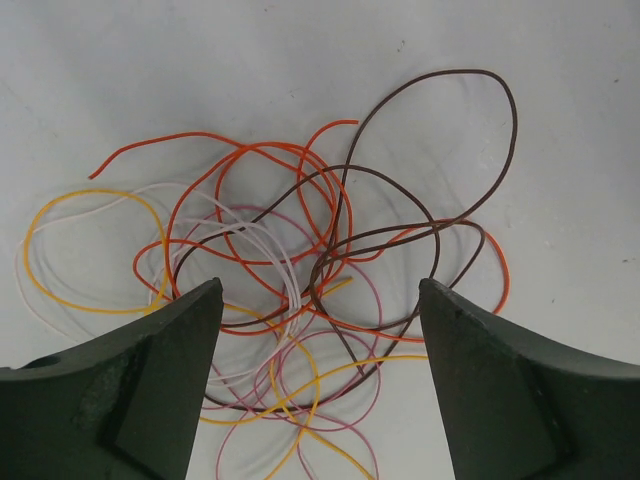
What's the camera's distance to point [66, 361]? [centimetres] Answer: 7.6
So how far away from us is point [238, 448] in this picture? [centimetres] Answer: 24.2
At what distance from the camera does point [616, 356] appear? [centimetres] Answer: 20.7
Work out how far point [546, 443] is from the camera's viewpoint. [centimetres] Answer: 6.6
Give the depth of point [269, 174] relative to the camera. [centimetres] Answer: 20.3
How far does point [492, 47] lie from the point of view of this shot? [centimetres] Answer: 18.1
